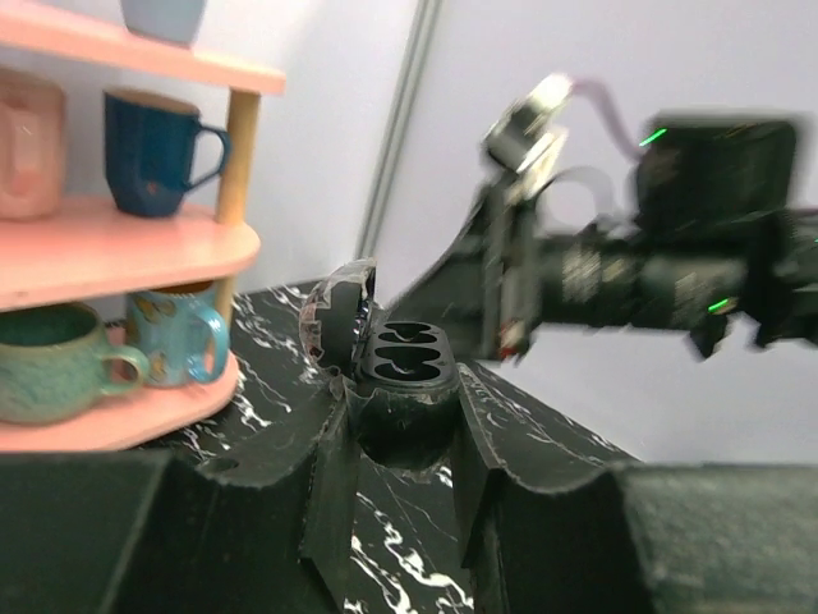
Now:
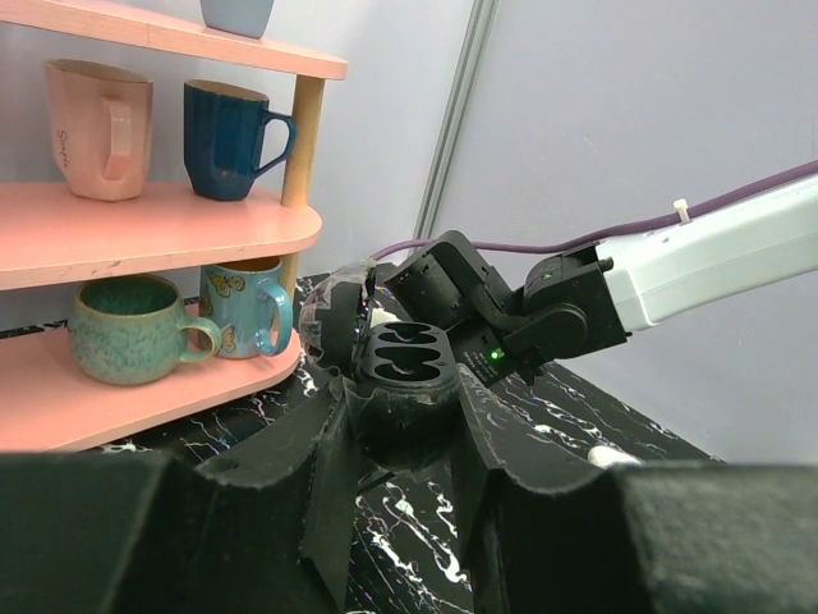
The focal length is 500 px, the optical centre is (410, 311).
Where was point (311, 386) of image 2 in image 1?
[250, 414]
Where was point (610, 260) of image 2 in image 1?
moved
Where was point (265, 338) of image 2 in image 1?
[199, 365]
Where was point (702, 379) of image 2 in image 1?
[638, 390]
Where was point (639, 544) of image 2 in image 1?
on the gripper
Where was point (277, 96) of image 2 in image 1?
[210, 108]
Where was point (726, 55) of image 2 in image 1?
[652, 83]
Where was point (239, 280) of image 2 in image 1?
[169, 305]
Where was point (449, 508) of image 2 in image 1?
[398, 538]
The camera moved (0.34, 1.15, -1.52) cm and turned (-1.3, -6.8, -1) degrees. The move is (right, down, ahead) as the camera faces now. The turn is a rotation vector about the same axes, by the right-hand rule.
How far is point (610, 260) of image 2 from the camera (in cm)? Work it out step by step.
In image 1: it moved, so can't triangulate
Estimated depth ≈ 33.2 cm
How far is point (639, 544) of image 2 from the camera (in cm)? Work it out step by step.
In image 1: it moves with the camera, so can't triangulate
Estimated depth ≈ 3.3 cm
